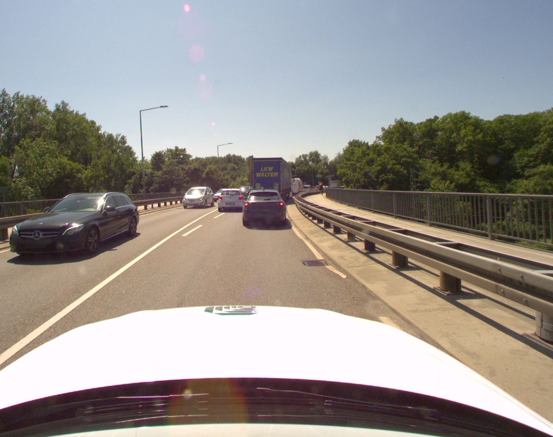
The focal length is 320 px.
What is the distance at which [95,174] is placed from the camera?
5363 cm

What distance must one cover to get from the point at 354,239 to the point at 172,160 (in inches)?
1723

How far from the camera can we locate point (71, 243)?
265 inches

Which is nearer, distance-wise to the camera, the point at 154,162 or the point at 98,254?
the point at 98,254

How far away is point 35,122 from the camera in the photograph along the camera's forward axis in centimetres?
5996

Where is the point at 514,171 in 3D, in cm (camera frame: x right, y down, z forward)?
(4624, -967, 7082)

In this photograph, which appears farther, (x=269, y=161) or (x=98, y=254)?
(x=269, y=161)

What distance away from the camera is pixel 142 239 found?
368 inches

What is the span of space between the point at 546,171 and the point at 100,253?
207ft

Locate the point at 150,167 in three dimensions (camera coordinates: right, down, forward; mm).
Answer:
(-21665, -8406, 50652)

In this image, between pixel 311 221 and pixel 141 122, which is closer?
pixel 311 221

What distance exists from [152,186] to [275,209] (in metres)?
43.6

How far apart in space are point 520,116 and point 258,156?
69.9m

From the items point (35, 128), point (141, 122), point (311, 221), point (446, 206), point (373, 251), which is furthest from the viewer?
point (35, 128)

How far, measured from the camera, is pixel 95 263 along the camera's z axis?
20.1ft

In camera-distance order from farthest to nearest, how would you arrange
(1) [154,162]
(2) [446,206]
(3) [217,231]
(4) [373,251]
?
(1) [154,162], (3) [217,231], (2) [446,206], (4) [373,251]

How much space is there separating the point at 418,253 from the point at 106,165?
6107cm

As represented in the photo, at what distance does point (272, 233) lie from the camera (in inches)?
423

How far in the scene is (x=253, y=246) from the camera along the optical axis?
8261 mm

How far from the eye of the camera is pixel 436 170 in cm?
6277

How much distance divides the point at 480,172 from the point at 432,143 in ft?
37.2

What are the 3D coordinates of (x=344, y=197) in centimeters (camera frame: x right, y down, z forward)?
(406, -136, 2077)

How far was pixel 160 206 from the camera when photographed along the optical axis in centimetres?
2280
